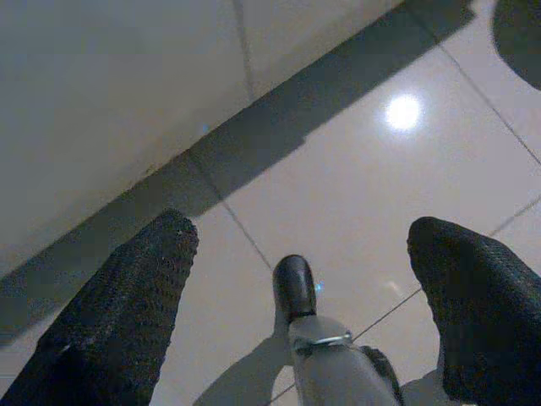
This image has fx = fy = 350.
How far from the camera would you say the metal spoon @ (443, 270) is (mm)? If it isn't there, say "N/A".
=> N/A
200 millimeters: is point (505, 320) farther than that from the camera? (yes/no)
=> No
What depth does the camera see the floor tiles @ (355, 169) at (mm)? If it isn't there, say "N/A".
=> 680 millimeters
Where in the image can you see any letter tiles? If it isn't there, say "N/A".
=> N/A
